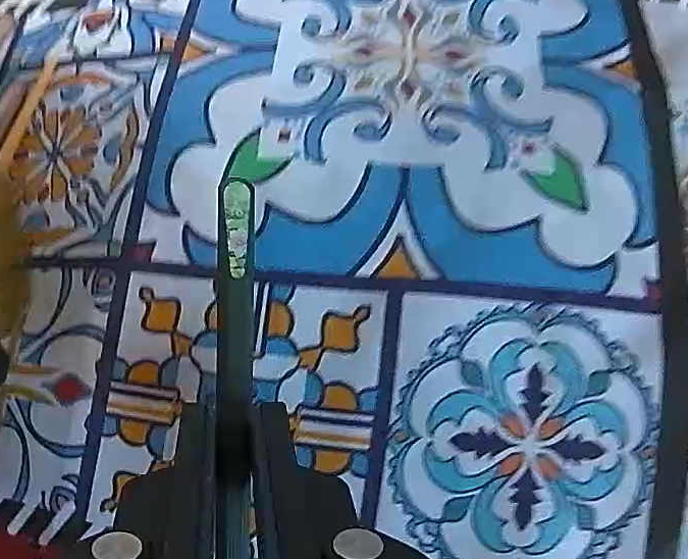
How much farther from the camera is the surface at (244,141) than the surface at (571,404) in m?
0.026 metres
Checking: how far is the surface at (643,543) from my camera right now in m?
0.120 metres
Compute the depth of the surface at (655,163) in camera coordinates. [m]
0.146 metres
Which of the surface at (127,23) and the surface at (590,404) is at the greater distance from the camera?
The surface at (127,23)
